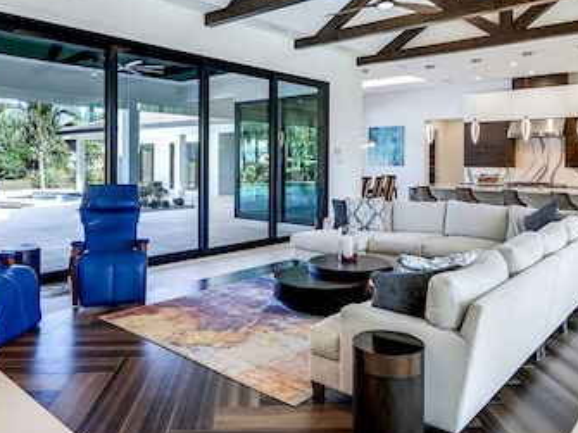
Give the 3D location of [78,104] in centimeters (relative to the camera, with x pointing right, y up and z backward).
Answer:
(-244, 131, -572)

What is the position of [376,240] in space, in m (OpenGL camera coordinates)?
(1.03, -0.27, -5.99)

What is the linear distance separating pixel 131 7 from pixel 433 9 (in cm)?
374

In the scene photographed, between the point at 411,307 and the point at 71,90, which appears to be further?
the point at 71,90

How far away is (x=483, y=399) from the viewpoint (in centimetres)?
263

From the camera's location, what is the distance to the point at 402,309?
105 inches

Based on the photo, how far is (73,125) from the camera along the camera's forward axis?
571 cm

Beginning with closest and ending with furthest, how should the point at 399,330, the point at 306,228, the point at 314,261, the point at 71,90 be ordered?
the point at 399,330 < the point at 314,261 < the point at 71,90 < the point at 306,228

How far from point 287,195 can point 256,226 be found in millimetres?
785

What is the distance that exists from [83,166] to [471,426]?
488cm

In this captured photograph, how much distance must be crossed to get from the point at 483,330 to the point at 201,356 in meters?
1.96

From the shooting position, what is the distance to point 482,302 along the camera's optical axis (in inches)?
93.0

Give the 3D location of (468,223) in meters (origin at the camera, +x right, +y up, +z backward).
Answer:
(2.13, -0.06, -6.05)

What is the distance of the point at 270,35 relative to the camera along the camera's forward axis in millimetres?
7757

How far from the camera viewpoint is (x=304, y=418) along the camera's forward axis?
2762mm

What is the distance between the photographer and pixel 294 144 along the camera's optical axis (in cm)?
856

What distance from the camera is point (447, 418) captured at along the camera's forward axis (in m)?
2.44

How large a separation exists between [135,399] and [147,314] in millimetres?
1485

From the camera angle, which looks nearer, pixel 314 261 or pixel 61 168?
pixel 314 261

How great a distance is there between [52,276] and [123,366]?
2.62 m

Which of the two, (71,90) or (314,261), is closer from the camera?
(314,261)

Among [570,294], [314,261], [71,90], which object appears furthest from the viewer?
[71,90]

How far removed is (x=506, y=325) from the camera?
260cm
